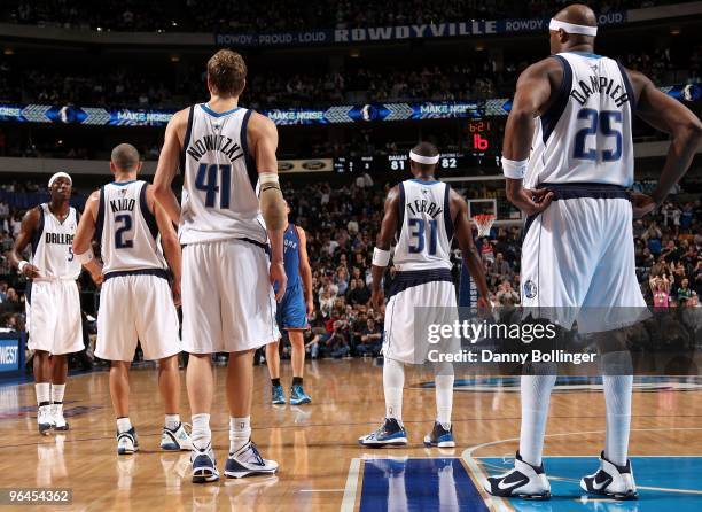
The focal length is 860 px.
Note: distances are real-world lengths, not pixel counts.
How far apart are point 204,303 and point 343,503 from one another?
136 centimetres

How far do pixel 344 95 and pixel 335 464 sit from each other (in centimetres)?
2964

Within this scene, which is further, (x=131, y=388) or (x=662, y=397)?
(x=131, y=388)

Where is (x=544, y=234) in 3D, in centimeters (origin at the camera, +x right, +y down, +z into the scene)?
(92, -10, 413)

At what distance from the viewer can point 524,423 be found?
4086 mm

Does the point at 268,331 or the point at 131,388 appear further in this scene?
the point at 131,388

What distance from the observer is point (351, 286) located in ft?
64.5

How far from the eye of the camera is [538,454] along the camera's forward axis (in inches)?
160

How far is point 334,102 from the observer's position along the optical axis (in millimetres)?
33656

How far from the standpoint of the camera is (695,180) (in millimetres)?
30750

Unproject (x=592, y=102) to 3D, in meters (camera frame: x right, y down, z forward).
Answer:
(1.15, -0.73, 4.13)

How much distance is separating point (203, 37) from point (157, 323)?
29650mm

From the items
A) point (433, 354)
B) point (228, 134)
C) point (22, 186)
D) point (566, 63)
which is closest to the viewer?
point (566, 63)

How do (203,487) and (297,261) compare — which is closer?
(203,487)

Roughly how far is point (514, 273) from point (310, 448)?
15382mm

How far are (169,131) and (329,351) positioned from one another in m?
14.3

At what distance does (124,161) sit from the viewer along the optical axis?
20.6 ft

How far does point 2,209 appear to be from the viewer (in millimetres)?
27641

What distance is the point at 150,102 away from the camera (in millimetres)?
34000

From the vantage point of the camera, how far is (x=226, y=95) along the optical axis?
16.0 feet

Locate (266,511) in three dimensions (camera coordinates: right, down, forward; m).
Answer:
(-0.39, 1.17, 3.95)

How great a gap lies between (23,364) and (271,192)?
12532 mm

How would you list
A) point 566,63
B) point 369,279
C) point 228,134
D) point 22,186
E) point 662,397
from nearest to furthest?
1. point 566,63
2. point 228,134
3. point 662,397
4. point 369,279
5. point 22,186
